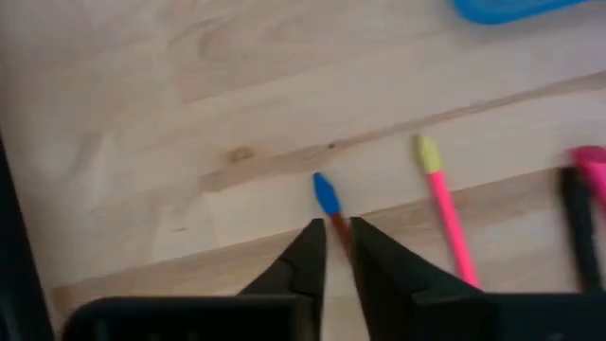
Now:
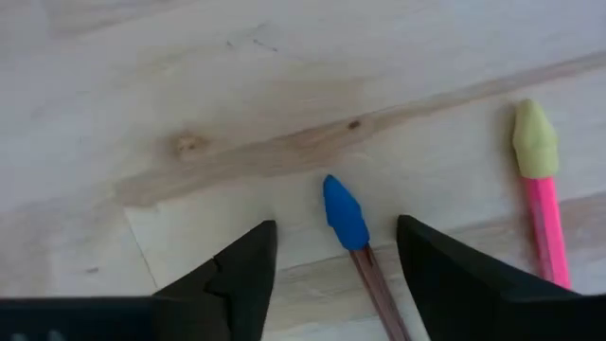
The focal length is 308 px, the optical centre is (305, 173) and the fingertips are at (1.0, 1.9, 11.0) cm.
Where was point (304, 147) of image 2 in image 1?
[305, 157]
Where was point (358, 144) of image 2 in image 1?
[334, 155]
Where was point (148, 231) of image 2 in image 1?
[217, 205]
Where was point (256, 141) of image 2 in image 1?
[280, 153]
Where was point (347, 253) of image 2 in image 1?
[328, 217]
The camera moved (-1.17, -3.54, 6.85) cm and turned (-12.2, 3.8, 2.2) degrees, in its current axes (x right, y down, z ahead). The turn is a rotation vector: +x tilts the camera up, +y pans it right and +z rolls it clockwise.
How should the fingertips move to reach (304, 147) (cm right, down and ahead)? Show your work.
Same point in image 1: (305, 157)
Lens distortion: small
Without the rotation = (305, 157) rotated by (12.2, -3.8, -2.2) degrees = (282, 90)
Shift in y = 90 - 147 = -57 px
Pixels from centre = 90 - 173 = -83 px
Depth = (focal length * move down - pixels from centre * move ahead) / shift = (308 * (-3.54) - (-83) * 6.85) / (-57) = (-1090.32 - (-568.55)) / (-57) = -521.77 / (-57) = 9.2 cm
Right of the camera = (x - centre x) * depth / focal length = (304 - 305) * 9.2 / 308 = 0.0 cm
Down from the camera = (y - centre y) * depth / focal length = (147 - 173) * 9.2 / 308 = -0.8 cm
From the fingertips = (right, down, depth) - fingertips = (0.0, -0.8, 9.2) - (1.0, 1.9, 11.0) = (-1.0, -2.7, -1.8) cm
Is that point where the fingertips would close? no
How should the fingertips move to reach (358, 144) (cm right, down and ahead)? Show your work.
Same point in image 1: (334, 155)
Lens distortion: small
Without the rotation = (334, 155) rotated by (12.2, -3.8, -2.2) degrees = (312, 87)
Shift in y = 87 - 144 = -57 px
Pixels from centre = 87 - 173 = -86 px
Depth = (focal length * move down - pixels from centre * move ahead) / shift = (308 * (-3.54) - (-86) * 6.85) / (-57) = (-1090.32 - (-589.1)) / (-57) = -501.22 / (-57) = 8.8 cm
Right of the camera = (x - centre x) * depth / focal length = (358 - 305) * 8.8 / 308 = 1.5 cm
Down from the camera = (y - centre y) * depth / focal length = (144 - 173) * 8.8 / 308 = -0.8 cm
From the fingertips = (right, down, depth) - fingertips = (1.5, -0.8, 8.8) - (1.0, 1.9, 11.0) = (0.5, -2.7, -2.2) cm
Is that point where the fingertips would close? no
